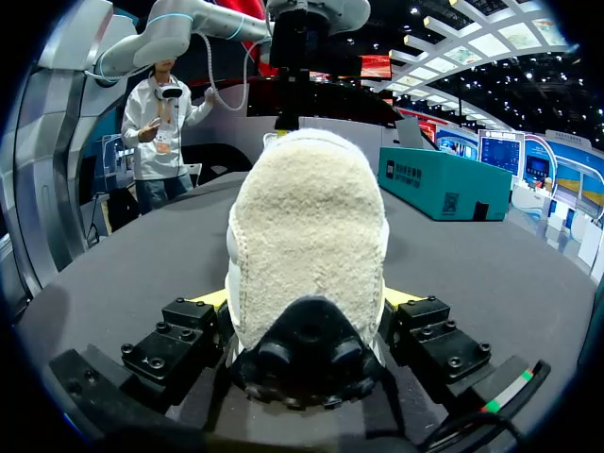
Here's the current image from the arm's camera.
**Question:** What's the distance to the spot at pixel (271, 228) from the camera position? (Unit: millimeters)
**Answer:** 76

**Question:** Estimate depth: the spot at pixel (391, 170). (Unit: millimeters)
**Answer:** 563

**Question:** Who's closer to the camera, the spot at pixel (192, 68) or the spot at pixel (269, 212)?
**Answer:** spot at pixel (269, 212)

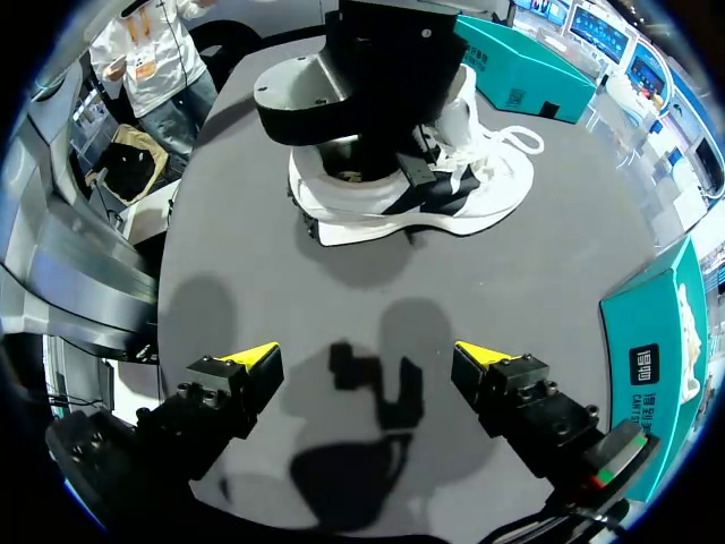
**Question:** What's the distance to the spot at pixel (235, 184) from the camera position? (Unit: millimeters)
**Answer:** 303

**Question:** Estimate depth: the spot at pixel (457, 244). (Unit: millimeters)
**Answer:** 259

**Question:** Who's closer to the camera, the spot at pixel (529, 175) or the spot at pixel (258, 137)?
**Answer:** spot at pixel (529, 175)

